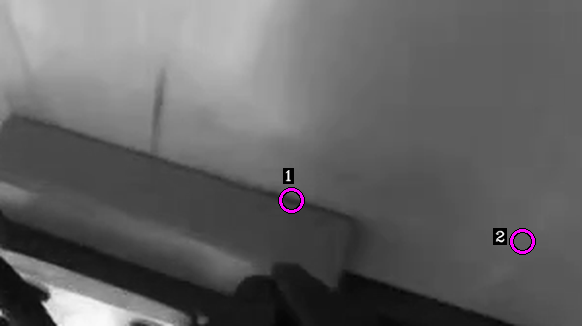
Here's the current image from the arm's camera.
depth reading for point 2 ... 11.8cm
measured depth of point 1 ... 12.9cm
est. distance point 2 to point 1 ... 4.2cm
